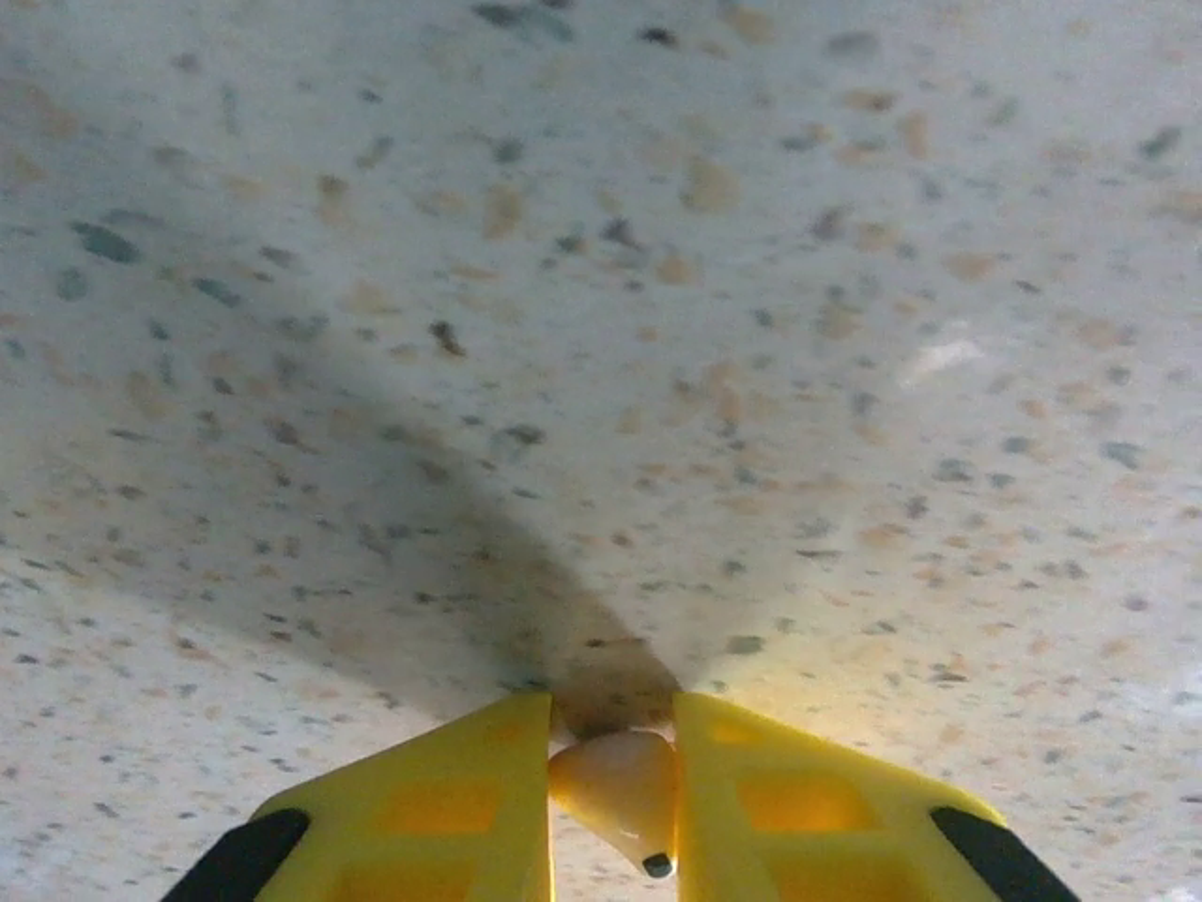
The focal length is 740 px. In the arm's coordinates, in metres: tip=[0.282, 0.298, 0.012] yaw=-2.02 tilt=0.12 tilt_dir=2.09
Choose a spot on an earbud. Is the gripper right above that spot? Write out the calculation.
Earbud: at (611, 780)
Spot straight below the gripper: (614, 731)
Offset right in the image ≈ 0.000 m
Offset up in the image ≈ 0.000 m
Image right, in the arm's axes = (cos(yaw), sin(yaw)) = (cos(-2.02), sin(-2.02)) = (-0.434, -0.901)
Image up, in the arm's axes = (-sin(yaw), cos(yaw)) = (0.901, -0.434)
Move = offset right × image right + offset up × image up = 0.000 × (-0.434, -0.901) + 0.000 × (0.901, -0.434) = (0.000, 0.000) m
New position = tip + move = (0.282, 0.298) + (0.000, 0.000) = (0.282, 0.298) m
Distance to move = √(0.000² + 0.000²) = 0.000 m
Lined up (within 0.02 m)? 0.000 < 0.02, so yes
